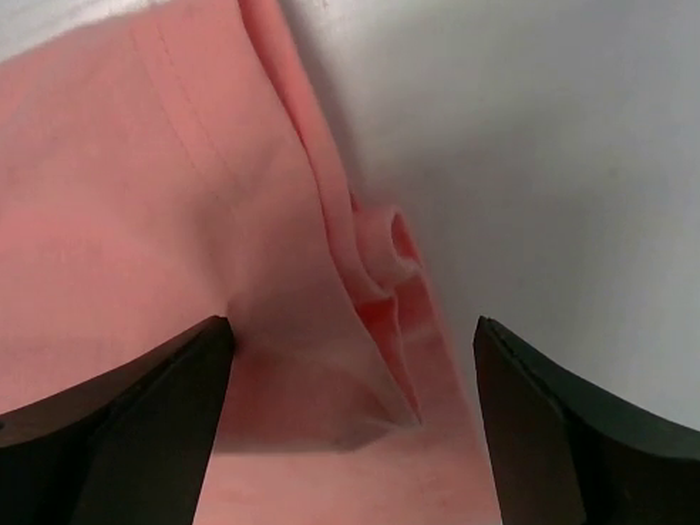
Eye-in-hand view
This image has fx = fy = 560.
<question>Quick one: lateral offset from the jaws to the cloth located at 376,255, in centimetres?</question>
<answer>0.6 right</answer>
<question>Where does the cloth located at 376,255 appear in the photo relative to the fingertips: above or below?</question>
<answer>above</answer>
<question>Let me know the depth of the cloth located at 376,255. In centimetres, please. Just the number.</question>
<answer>14.2</answer>
